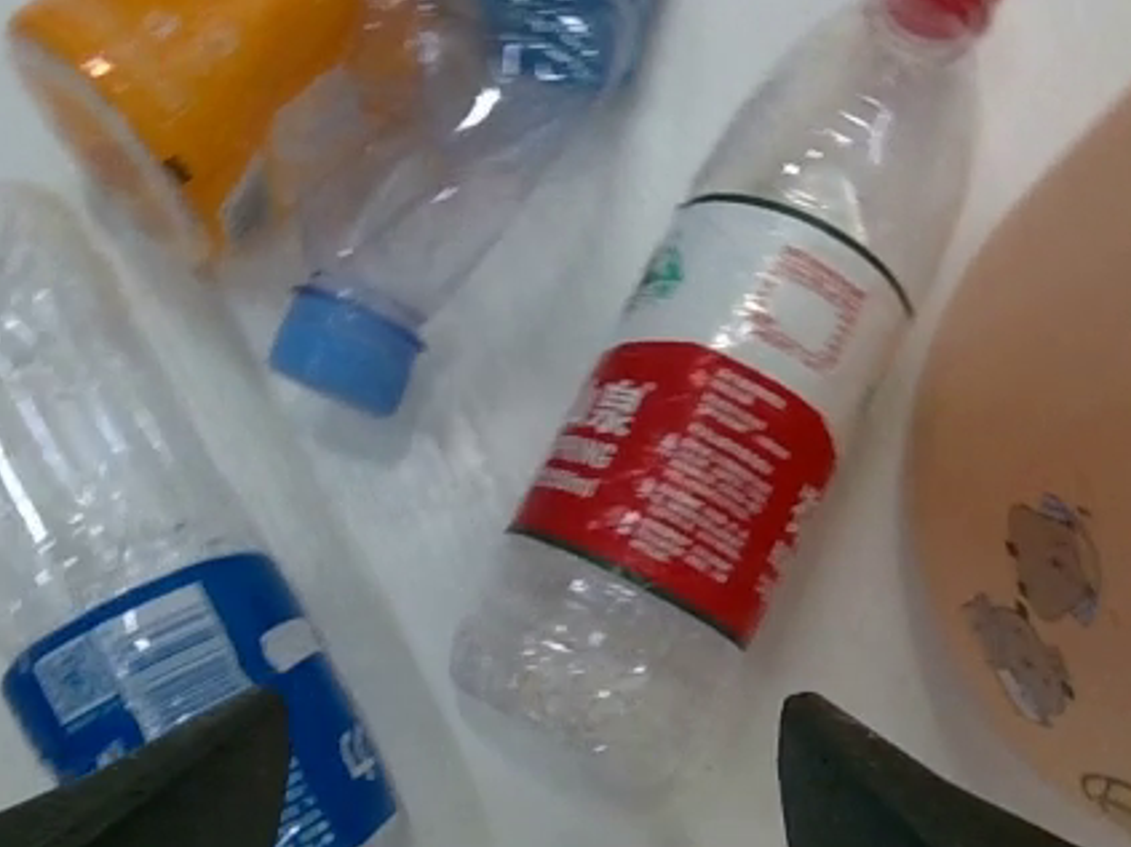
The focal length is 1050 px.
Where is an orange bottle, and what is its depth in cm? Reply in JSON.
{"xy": [161, 60], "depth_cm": 21.3}
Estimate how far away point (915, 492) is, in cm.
27.0
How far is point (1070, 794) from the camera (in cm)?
26.8
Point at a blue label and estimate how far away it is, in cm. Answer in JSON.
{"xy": [175, 647], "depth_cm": 21.1}
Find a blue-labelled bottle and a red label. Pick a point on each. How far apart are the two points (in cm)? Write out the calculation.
Blue-labelled bottle: at (1, 380), depth ≈ 23.0 cm
Red label: at (685, 479), depth ≈ 22.0 cm
Gap in the image plane ≈ 15.1 cm
Depth gap = 23.0 - 22.0 = 1.0 cm
Straight-line distance = sqrt(gap in the image plane^2 + depth gap^2) = sqrt(15.1^2 + 1.0^2) = 15.1 cm
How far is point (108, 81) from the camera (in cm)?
21.1
